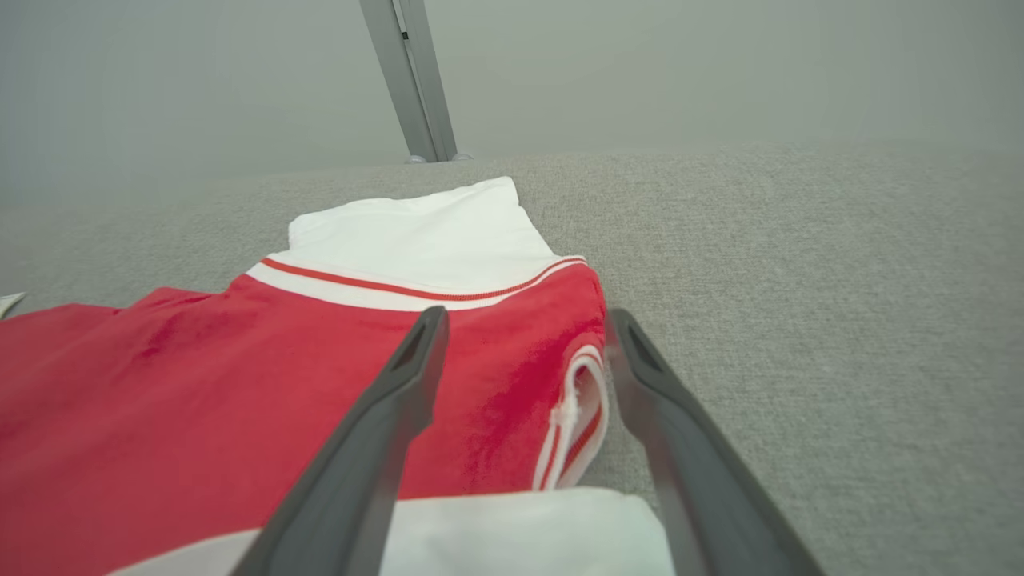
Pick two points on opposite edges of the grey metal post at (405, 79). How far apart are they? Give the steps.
Physical size: about 7.5 cm
Edge pixels: (386, 84), (439, 72)
Size in pixels = sqrt((439 - 386)^2 + (84 - 72)^2) = 54 px
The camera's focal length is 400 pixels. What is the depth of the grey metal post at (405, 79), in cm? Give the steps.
Depth = focal length * physical size / size in pixels = 400 * 7.5 / 54 = 55.6 cm
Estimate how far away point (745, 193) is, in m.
0.220
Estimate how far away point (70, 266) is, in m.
0.275
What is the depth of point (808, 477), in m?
0.113
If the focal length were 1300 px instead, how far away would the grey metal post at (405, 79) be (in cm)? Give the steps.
Depth = focal length * physical size / size in pixels = 1300 * 7.5 / 54 = 180.6 cm
